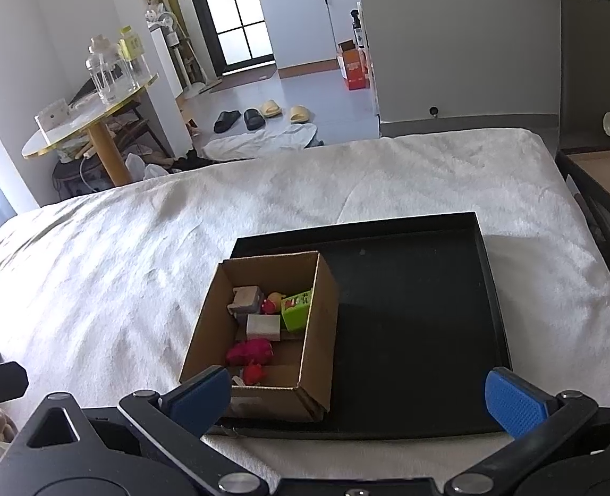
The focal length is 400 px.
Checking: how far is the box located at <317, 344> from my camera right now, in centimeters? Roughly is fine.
45 cm
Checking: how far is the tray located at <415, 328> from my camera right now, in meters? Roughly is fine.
0.51 m
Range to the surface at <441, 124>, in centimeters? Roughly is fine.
173 cm
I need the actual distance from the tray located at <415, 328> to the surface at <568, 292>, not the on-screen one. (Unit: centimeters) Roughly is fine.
23 cm
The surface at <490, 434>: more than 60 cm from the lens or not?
No
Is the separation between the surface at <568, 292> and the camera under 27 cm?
No
